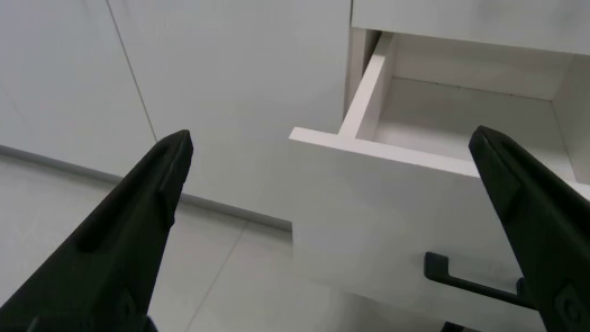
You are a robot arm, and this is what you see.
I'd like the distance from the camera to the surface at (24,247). 80.7 cm.
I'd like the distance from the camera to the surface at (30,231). 83.5 cm.
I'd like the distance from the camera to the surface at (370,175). 29.4 cm.
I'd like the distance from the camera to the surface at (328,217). 34.4 cm.
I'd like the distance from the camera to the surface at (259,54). 52.1 cm.
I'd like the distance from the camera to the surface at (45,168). 96.9 cm.
